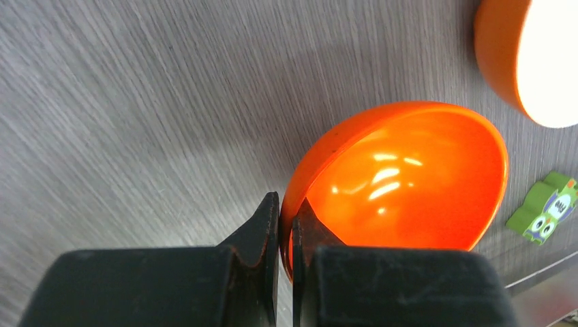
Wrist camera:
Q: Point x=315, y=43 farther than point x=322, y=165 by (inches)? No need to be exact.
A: about 2 in
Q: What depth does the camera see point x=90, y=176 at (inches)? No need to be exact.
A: about 6 in
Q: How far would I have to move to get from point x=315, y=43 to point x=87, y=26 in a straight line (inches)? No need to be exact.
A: about 4 in
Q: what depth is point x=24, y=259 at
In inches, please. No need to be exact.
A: about 6 in
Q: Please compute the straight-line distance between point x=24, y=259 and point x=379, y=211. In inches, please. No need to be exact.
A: about 8 in
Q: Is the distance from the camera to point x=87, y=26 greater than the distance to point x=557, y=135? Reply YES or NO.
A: NO
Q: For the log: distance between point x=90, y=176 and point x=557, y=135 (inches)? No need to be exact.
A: about 15 in
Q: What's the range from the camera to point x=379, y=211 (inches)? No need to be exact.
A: about 7 in
